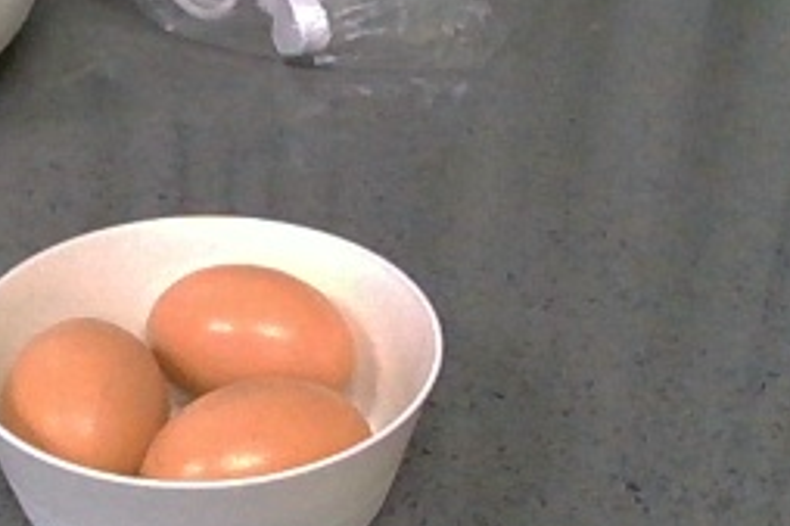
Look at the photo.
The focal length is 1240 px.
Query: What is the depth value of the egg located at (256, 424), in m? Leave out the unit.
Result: 0.280
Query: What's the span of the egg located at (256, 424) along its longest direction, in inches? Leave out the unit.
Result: 2.0
